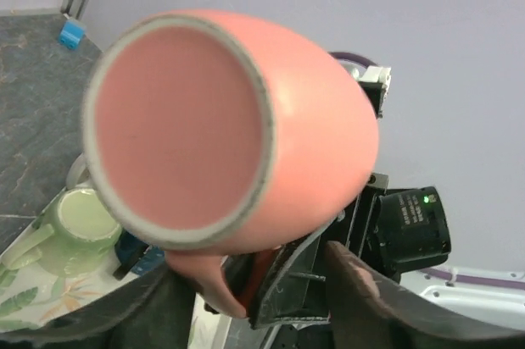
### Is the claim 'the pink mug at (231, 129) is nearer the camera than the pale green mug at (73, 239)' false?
no

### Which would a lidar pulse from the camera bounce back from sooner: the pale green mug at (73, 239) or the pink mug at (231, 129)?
the pink mug

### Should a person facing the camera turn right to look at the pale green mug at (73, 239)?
yes

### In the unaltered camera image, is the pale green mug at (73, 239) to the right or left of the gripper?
left

